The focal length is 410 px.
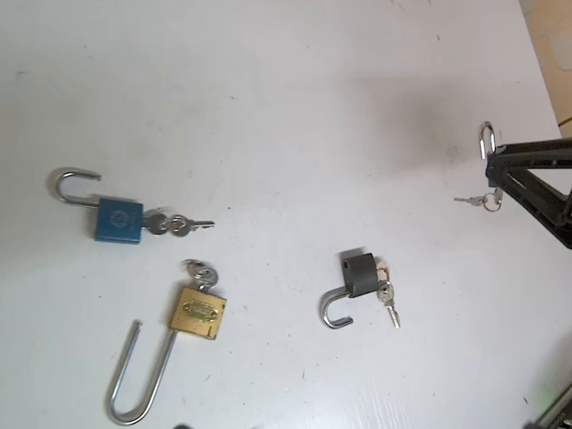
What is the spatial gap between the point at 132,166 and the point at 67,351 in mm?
111

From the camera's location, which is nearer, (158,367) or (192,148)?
(158,367)

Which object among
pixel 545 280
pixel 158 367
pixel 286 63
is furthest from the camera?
pixel 545 280

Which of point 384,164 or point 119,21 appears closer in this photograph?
point 119,21

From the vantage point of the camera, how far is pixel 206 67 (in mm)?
336

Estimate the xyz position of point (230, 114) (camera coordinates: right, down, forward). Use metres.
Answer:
(-0.040, -0.073, 0.336)

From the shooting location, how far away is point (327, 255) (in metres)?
0.347

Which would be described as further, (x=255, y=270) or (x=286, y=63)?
(x=286, y=63)

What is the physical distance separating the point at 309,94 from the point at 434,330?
240 mm

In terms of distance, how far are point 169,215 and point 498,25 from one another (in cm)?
53.8

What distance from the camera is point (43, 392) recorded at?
0.250 m

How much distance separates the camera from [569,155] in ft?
0.795

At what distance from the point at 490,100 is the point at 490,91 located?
1.4 cm

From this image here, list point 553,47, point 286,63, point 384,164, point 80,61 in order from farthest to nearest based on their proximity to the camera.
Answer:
point 553,47, point 384,164, point 286,63, point 80,61

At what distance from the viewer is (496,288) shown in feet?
1.426

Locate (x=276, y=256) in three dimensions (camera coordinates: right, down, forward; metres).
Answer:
(-0.005, 0.030, 0.327)

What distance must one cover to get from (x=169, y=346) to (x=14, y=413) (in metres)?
0.077

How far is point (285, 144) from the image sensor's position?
353 millimetres

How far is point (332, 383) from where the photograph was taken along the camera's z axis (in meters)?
0.323

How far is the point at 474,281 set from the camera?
1.384 ft

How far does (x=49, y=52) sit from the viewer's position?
0.290 m

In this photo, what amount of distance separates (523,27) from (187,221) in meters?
0.601

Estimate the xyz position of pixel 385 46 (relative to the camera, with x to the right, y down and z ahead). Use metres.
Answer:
(0.110, -0.171, 0.436)
